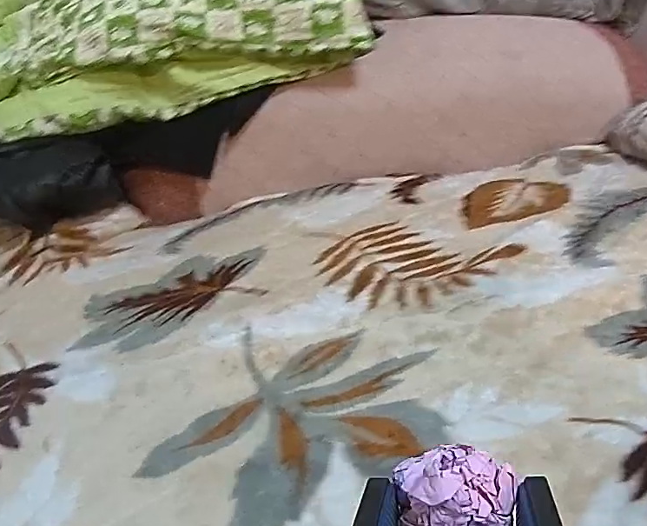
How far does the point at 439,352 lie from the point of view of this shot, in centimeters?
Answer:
30.2cm.
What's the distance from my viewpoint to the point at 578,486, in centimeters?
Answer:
19.5cm.
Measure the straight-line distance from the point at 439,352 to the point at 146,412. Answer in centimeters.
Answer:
17.2cm.
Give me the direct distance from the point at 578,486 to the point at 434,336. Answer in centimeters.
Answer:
13.8cm.
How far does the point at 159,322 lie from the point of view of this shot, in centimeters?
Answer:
37.3cm.
